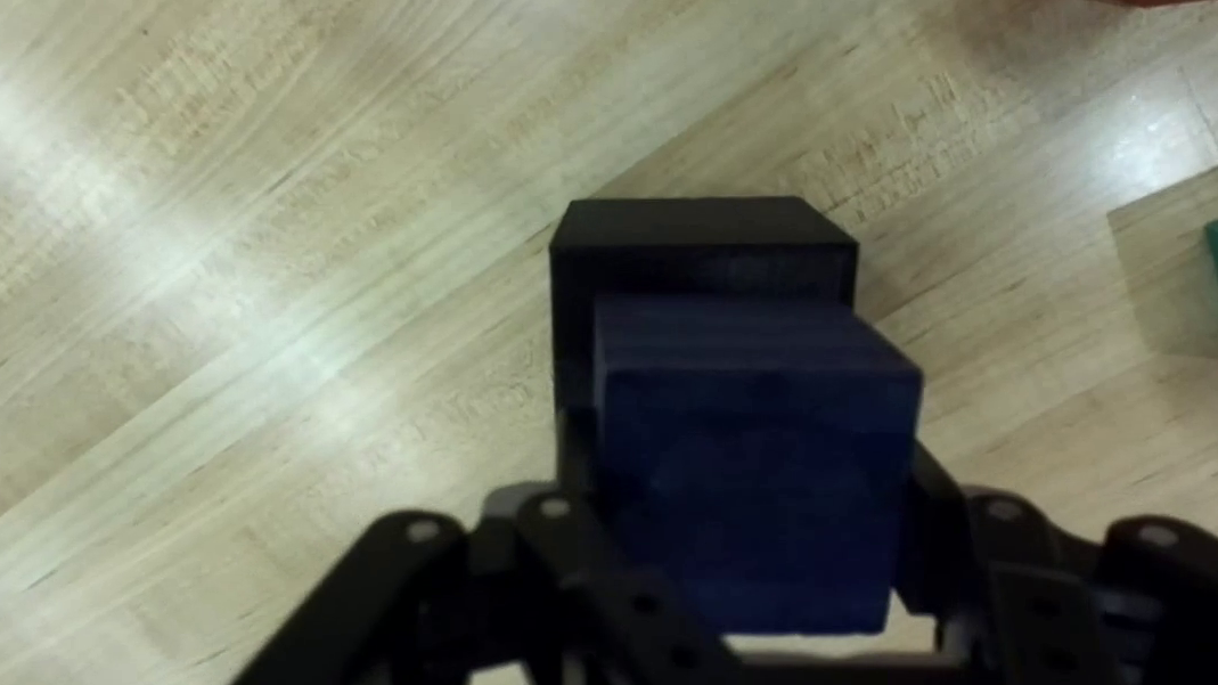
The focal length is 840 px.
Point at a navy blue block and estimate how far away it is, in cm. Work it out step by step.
Location: (757, 390)
Edge pixels: (597, 461), (910, 470)
Size in the image = sqrt((910 - 597)^2 + (470 - 461)^2) = 313 px
Physical size: about 5.2 cm
Distance from the camera = focal length * physical size / size in the image = 840 * 5.2 / 313 = 14.0 cm
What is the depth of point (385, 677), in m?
0.09
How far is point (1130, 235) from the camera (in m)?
0.23
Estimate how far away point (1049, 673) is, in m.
0.08
